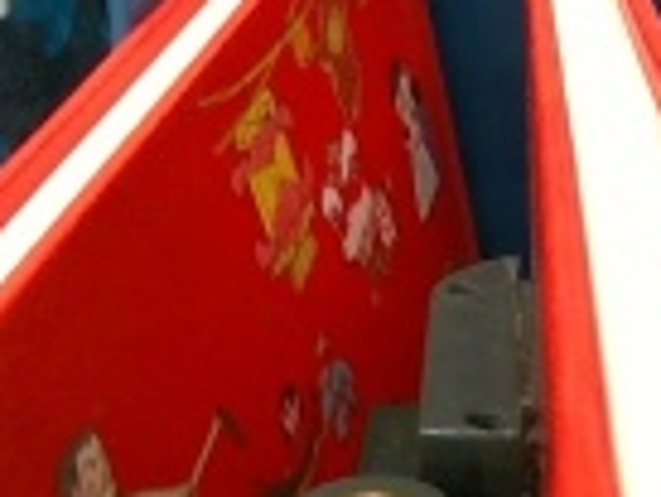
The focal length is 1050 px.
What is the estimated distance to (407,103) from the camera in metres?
0.178

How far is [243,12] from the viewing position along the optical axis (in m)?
0.125

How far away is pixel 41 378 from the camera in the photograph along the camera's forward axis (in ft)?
0.293

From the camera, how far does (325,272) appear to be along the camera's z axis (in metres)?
0.143

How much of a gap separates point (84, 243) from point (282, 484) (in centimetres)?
4.3

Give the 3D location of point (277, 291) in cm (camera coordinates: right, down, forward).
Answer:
(-0.6, 0.5, 12.8)

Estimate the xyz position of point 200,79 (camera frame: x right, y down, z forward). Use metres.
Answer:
(-0.013, -0.018, 0.113)

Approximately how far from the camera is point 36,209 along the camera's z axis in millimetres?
97

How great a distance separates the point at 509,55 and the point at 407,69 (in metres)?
0.036

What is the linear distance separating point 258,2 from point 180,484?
0.185 ft

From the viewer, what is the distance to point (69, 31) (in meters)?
0.216

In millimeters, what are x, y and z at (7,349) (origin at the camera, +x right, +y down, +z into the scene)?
(-25, 8, 85)

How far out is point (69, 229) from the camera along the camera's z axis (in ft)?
0.307

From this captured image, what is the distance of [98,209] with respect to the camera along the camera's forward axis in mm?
97

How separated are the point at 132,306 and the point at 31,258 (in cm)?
1.3

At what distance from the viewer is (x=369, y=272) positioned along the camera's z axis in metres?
0.156

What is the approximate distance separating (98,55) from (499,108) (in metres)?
0.082

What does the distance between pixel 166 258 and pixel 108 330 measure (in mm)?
12
